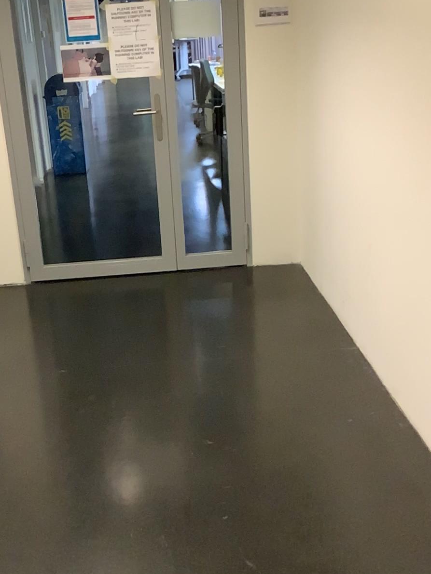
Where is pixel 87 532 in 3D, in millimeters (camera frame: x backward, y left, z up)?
(-2503, 416, -797)

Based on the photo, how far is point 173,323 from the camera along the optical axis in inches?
165

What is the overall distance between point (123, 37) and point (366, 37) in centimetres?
183

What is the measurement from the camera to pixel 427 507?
2.55m

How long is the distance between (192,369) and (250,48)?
207 cm

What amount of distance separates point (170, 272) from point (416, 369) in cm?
235

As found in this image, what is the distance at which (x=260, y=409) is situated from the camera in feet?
10.6

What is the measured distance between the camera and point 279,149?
4.84 m

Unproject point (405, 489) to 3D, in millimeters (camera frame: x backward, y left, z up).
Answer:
(-2649, -639, -681)

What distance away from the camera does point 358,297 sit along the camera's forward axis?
3.63 meters

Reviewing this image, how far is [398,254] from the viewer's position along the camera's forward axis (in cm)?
303

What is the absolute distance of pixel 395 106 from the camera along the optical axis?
2.93 metres

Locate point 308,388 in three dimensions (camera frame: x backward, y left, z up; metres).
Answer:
(-3.40, -0.40, -0.44)

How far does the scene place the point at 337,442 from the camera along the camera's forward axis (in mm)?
2970

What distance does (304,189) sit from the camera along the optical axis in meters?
4.85

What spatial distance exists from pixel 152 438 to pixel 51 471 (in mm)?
423
